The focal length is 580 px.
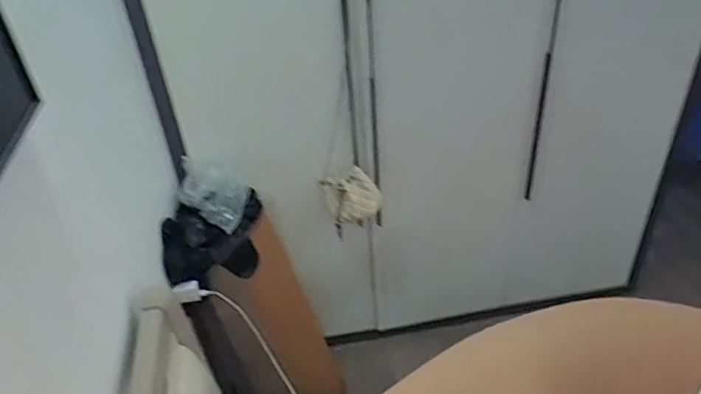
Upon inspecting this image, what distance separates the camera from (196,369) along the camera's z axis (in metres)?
1.156

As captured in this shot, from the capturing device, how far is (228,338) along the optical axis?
1517 millimetres

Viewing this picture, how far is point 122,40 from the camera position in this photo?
1.396 metres

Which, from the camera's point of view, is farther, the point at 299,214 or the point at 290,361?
the point at 290,361

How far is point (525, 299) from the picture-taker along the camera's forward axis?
2.187 m

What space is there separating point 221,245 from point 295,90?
444 mm

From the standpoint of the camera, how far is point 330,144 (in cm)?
158.3

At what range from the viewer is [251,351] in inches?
60.24

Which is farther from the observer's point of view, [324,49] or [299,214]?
[299,214]

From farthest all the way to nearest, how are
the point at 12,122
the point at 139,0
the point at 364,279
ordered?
the point at 364,279 → the point at 139,0 → the point at 12,122

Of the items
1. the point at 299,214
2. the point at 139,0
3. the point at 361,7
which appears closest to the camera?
the point at 361,7

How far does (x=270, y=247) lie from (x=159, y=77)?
0.621 metres

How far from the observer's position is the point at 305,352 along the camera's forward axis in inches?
86.33

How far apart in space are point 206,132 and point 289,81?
0.968ft

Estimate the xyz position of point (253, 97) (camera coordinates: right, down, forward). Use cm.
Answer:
(-24.7, -25.3, 146.6)

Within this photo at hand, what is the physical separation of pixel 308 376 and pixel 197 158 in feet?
3.519

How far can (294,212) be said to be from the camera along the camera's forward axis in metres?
1.730

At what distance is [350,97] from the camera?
1496mm

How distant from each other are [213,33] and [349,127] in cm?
42.9

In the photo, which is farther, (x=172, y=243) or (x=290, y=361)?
(x=290, y=361)

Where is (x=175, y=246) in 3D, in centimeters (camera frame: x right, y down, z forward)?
(-42.3, 11.8, 139.0)

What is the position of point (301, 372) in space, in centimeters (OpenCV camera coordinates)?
(-19.0, 68.1, 223.0)

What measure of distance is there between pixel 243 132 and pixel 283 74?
237 mm
